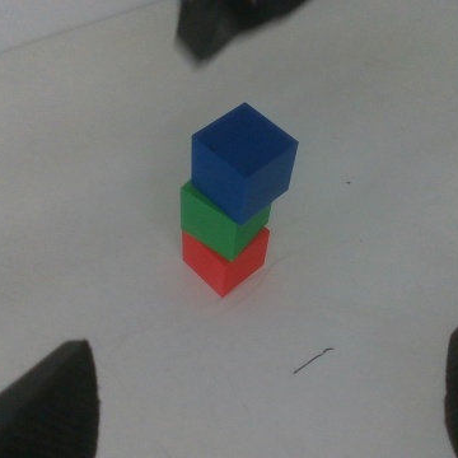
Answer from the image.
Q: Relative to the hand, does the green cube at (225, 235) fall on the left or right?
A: Going by the photo, left.
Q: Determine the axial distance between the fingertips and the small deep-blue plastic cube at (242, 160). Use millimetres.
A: 264 millimetres from the fingertips.
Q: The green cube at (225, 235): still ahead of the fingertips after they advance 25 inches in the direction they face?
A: no
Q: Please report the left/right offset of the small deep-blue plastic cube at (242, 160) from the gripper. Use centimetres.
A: Something like 1.4 centimetres left.
